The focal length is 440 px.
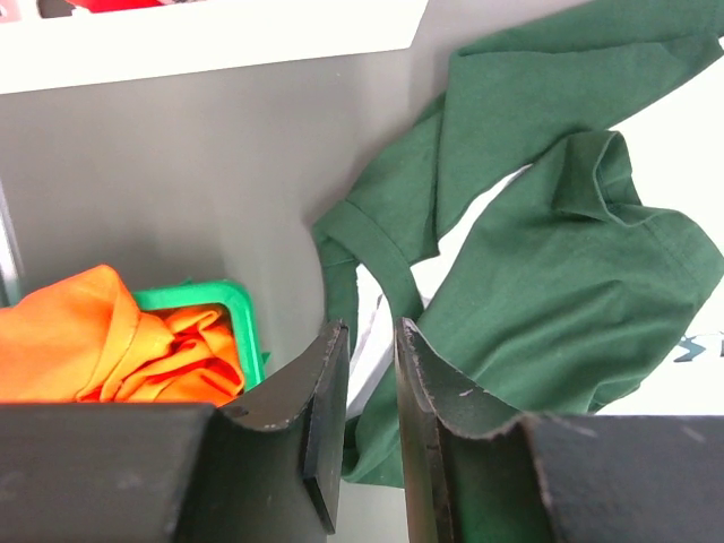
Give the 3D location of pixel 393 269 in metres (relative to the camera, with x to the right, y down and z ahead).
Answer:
(0.017, -0.002, 0.302)

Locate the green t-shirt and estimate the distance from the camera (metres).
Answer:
[543,284], 0.289 metres

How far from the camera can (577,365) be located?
30.1cm

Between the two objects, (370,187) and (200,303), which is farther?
(370,187)

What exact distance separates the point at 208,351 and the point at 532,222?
0.224 m

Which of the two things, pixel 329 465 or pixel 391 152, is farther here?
pixel 391 152

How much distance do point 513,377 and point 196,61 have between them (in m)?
0.291

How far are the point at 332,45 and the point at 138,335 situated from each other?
0.680 ft

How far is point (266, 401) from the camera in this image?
0.260ft

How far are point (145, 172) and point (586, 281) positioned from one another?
0.309 m

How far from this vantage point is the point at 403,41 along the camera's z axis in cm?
28.1

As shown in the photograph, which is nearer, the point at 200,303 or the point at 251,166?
the point at 200,303

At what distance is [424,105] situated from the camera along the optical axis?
0.297 meters

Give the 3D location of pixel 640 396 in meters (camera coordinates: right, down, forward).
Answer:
(0.211, 0.096, 0.338)

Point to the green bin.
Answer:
(243, 311)

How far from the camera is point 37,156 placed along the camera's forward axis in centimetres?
29.7

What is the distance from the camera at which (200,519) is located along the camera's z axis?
0.107ft

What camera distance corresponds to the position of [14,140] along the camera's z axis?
295mm

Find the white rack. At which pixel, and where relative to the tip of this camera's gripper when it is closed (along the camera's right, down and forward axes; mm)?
[225,33], offset (-76, -146, 84)

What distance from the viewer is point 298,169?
0.995 ft
